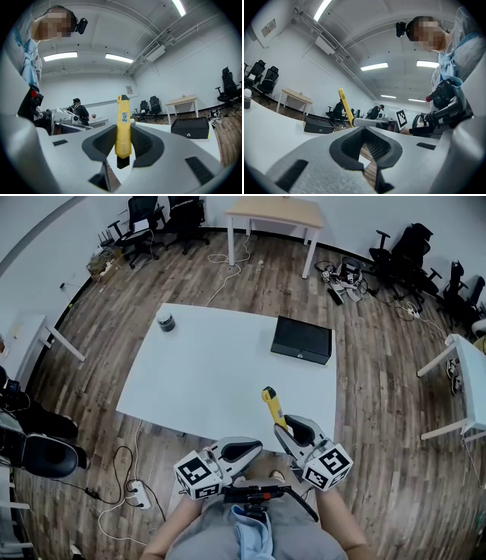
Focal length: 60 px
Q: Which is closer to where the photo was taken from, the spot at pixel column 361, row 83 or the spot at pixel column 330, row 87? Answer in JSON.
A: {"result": "spot at pixel column 330, row 87"}
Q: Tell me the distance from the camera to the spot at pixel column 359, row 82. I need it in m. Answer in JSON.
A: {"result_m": 4.02}
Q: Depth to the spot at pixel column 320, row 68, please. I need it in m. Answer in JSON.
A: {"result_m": 2.24}
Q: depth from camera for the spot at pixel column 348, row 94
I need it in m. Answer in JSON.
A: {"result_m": 3.82}
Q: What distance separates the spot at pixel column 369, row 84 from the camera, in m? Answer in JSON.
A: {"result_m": 5.34}
